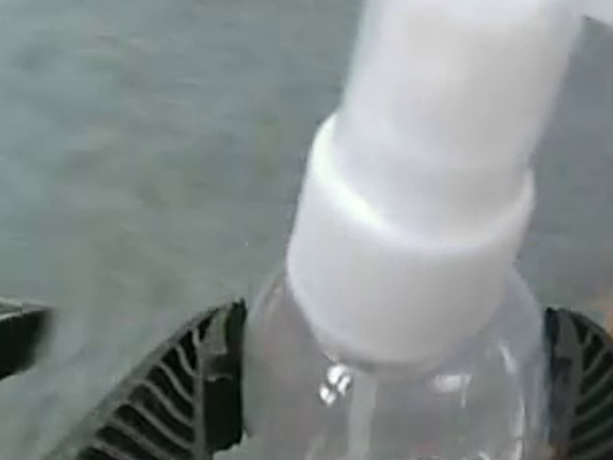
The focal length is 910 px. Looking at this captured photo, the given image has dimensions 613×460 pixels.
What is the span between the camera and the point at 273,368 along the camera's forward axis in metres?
0.124

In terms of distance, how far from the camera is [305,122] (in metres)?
0.472

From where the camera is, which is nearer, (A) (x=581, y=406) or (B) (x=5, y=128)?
(A) (x=581, y=406)

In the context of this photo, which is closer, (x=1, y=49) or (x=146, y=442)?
(x=146, y=442)

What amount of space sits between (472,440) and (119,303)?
11.68 inches

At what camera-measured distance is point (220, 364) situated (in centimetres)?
12.1

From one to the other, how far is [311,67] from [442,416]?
395mm

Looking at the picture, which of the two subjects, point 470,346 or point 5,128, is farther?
point 5,128

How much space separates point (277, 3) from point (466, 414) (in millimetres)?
447

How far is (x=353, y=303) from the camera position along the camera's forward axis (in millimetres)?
109

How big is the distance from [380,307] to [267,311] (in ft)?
0.073

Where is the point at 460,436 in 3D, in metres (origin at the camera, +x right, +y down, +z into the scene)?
(0.020, 0.027, 0.120)

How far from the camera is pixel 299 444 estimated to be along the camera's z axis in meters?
0.126

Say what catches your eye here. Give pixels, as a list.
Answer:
- clear plastic capped bottle [414,190]

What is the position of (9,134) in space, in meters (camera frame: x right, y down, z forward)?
(-0.144, -0.048, 0.466)

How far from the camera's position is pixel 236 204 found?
1.428 ft

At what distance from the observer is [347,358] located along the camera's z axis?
0.116 m

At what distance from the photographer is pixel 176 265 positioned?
0.413 metres
